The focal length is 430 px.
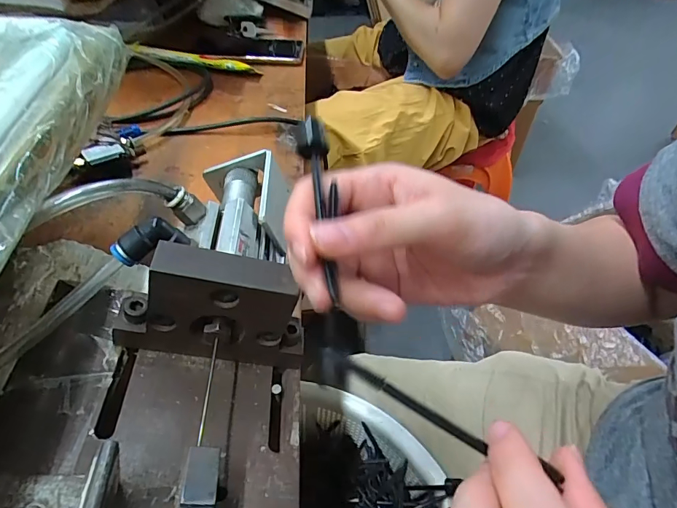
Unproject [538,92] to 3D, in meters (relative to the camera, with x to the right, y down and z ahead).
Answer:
(0.648, -0.524, 1.414)

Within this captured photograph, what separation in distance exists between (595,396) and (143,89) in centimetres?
61.3

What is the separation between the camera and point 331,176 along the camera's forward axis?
20.0 centimetres

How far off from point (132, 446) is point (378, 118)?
628mm

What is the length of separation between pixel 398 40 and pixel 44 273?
0.829 metres

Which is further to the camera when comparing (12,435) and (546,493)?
(12,435)

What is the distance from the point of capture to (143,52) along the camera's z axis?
1.923 feet

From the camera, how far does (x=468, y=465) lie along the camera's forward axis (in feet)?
1.269

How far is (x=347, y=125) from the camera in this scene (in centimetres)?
69.3

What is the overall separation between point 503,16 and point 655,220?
0.553 metres

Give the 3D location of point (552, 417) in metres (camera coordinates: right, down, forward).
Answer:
(0.191, 0.146, 0.386)

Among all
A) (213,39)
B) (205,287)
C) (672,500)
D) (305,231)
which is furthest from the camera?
(213,39)

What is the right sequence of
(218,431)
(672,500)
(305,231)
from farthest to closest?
(672,500) → (218,431) → (305,231)

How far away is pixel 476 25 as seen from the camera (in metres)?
0.733

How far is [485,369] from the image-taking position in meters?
0.445

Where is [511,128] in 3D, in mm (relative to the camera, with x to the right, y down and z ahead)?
(376, -272, 941)

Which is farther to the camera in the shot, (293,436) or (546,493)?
(293,436)

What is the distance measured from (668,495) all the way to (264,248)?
0.941 ft

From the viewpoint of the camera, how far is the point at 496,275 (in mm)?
211

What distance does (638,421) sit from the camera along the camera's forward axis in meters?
0.337

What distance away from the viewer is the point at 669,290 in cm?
29.7

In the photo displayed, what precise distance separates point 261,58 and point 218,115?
0.484ft

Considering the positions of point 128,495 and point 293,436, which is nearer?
point 128,495
